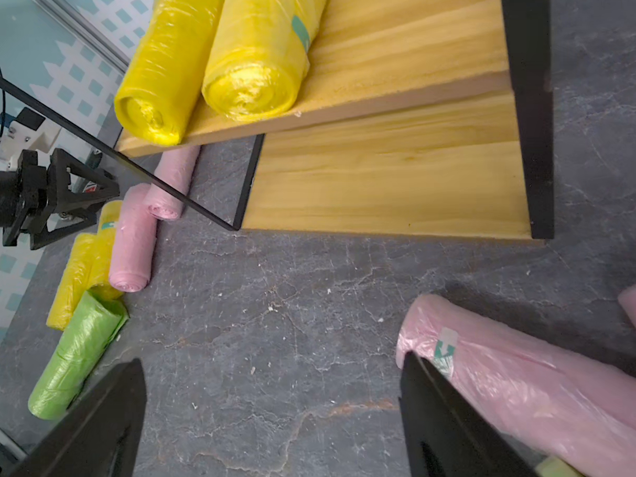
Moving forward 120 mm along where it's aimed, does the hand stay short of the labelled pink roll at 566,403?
No.
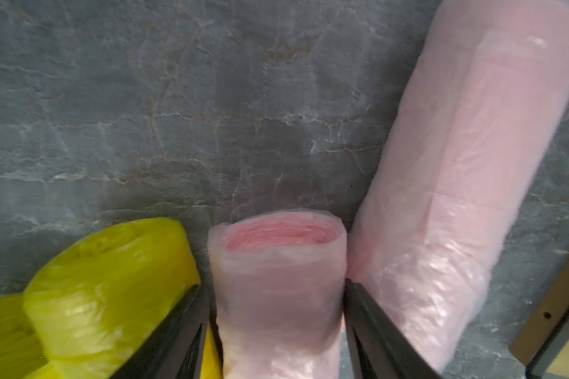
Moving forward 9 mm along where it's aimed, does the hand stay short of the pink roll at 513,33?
Yes.
